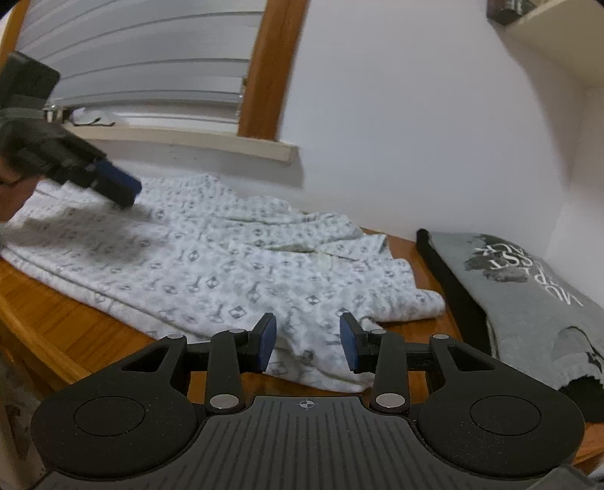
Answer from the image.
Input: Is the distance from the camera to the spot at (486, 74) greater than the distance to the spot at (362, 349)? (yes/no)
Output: yes
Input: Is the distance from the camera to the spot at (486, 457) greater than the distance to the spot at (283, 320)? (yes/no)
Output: no
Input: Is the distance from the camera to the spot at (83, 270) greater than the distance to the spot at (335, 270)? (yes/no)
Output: no
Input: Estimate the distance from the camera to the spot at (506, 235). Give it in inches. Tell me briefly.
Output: Looks like 17.7 inches.
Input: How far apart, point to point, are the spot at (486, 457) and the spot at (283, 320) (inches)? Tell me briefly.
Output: approx 5.6 inches
